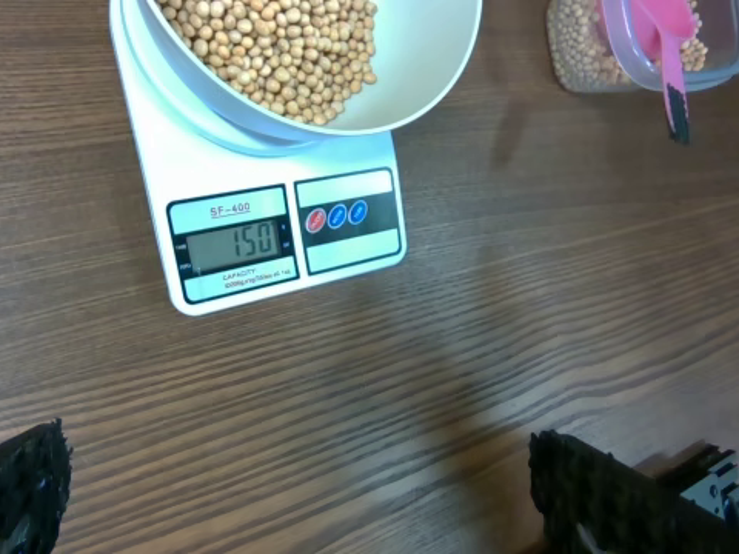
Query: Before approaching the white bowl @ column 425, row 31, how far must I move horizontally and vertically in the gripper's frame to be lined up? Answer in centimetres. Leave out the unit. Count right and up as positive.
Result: (6.0, 7.4)
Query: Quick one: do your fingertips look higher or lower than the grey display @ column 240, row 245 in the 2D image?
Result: lower
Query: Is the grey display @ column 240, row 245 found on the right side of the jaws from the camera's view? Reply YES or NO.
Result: NO
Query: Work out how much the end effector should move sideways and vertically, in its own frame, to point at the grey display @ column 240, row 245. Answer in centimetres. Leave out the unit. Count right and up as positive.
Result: (-3.9, -3.3)
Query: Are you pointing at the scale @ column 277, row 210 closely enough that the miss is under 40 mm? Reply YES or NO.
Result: YES
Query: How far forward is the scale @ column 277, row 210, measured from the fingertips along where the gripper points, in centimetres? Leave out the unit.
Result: 20.0
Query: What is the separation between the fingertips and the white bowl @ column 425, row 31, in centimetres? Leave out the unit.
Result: 24.0
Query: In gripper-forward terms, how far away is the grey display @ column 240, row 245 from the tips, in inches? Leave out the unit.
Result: 7.3
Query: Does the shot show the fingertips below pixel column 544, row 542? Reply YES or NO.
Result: NO
